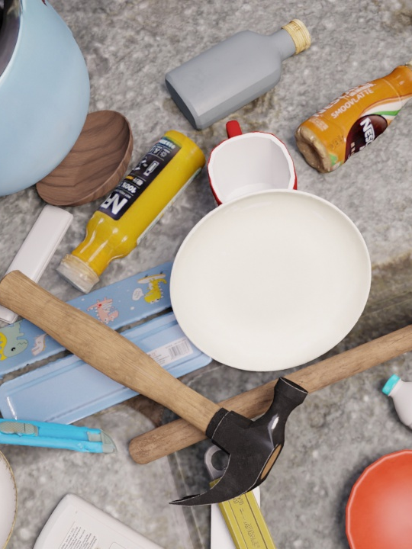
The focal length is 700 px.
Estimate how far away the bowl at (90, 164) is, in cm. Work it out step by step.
Edges: (123, 115), (55, 206)
Actual size: about 11.8 cm
Size in pixels = sqrt((123 - 55)^2 + (206 - 115)^2) = 114 px
Depth = focal length * actual size / size in pixels = 700 * 11.8 / 114 = 72.5 cm
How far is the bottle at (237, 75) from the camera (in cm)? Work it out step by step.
Edges: (176, 105), (307, 29)
Actual size: about 16.6 cm
Size in pixels = sqrt((307 - 176)^2 + (105 - 29)^2) = 151 px
Depth = focal length * actual size / size in pixels = 700 * 16.6 / 151 = 77.0 cm
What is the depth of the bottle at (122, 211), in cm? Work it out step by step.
Edges: (190, 139), (70, 282)
Actual size: about 19.0 cm
Size in pixels = sqrt((190 - 70)^2 + (282 - 139)^2) = 187 px
Depth = focal length * actual size / size in pixels = 700 * 19.0 / 187 = 71.1 cm
